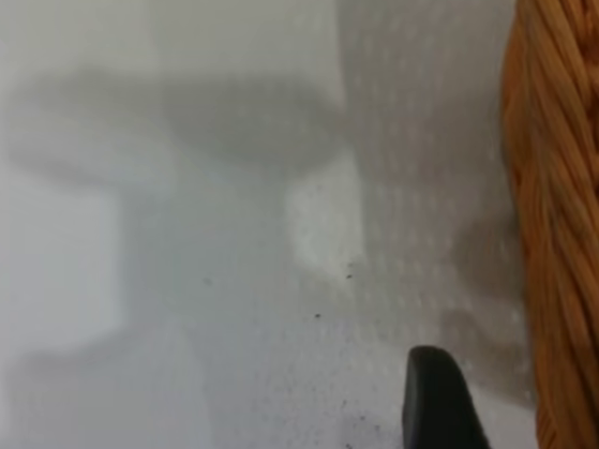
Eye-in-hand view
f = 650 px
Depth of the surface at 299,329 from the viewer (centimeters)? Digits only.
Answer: 20.0
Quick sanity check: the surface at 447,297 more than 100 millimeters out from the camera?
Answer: yep
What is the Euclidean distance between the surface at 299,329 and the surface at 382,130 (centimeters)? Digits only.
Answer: 6.7
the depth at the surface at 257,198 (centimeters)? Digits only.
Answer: 19.6
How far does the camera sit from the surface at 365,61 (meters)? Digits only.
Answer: 0.202
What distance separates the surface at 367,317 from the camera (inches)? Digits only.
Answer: 8.1
